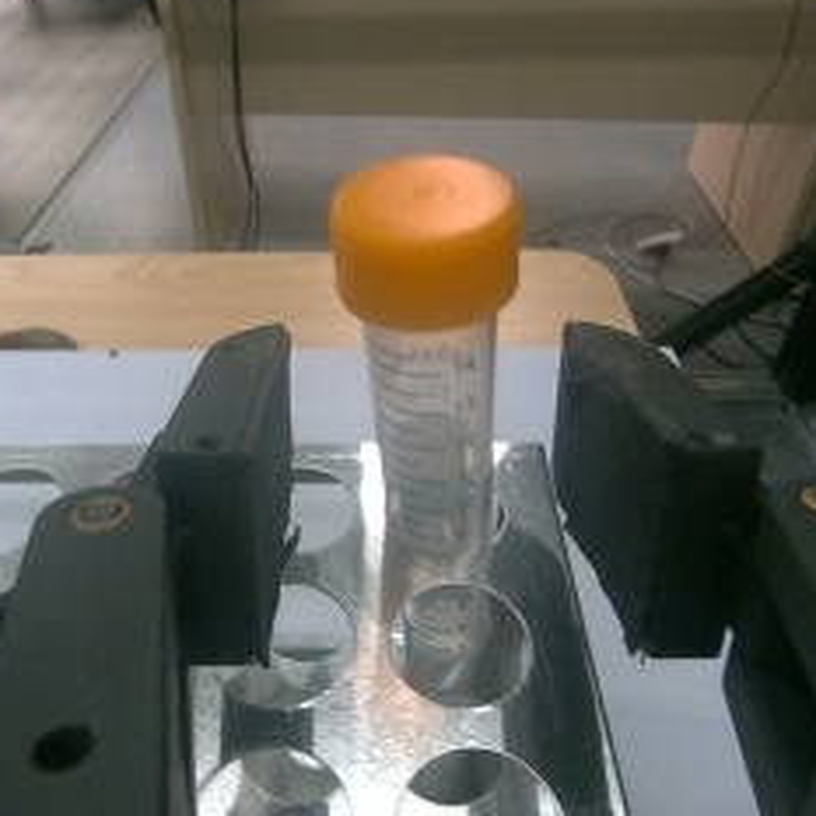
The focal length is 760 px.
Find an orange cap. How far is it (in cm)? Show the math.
Position in the image: (425, 211)
Opposite edges: (334, 245), (516, 245)
Size in pixels = 516 - 334 = 182 px
Real size ≈ 1.9 cm
Depth = focal length * real size / size in pixels = 760 * 1.9 / 182 = 7.9 cm
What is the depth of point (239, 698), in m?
0.089
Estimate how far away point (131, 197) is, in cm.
188.0
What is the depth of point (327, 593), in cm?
10.9
